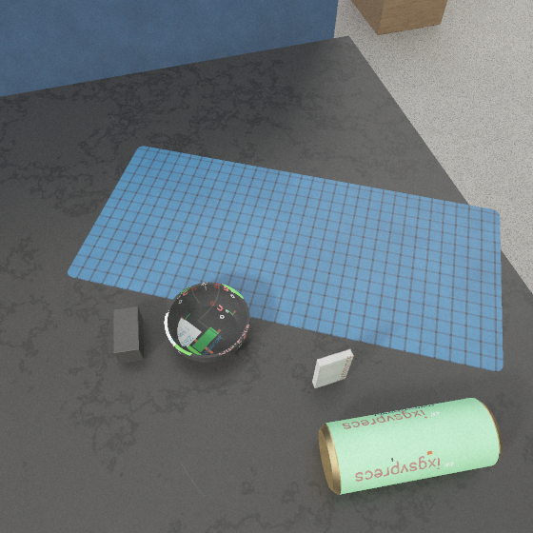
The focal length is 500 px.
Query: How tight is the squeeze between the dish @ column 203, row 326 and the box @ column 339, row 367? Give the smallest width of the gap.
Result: around 70 mm
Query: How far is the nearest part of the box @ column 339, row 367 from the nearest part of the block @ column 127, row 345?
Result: around 158 mm
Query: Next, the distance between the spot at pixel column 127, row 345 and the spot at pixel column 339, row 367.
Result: around 190 mm
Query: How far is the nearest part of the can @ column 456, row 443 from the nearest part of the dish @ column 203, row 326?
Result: around 101 mm
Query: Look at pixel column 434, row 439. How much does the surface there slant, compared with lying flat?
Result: around 12°
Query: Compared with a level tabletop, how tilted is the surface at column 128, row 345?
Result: around 1°
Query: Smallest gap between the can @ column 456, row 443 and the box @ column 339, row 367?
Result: around 40 mm
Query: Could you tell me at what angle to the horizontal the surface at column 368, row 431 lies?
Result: around 20°
